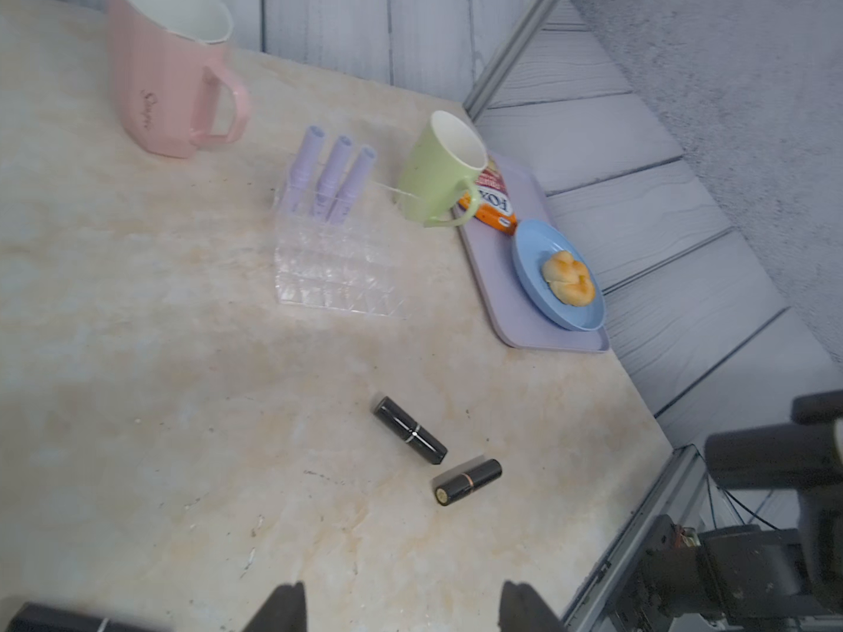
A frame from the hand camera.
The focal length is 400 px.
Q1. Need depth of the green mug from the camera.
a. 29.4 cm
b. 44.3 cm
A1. b

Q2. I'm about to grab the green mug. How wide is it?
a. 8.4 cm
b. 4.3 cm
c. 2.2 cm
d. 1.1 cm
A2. a

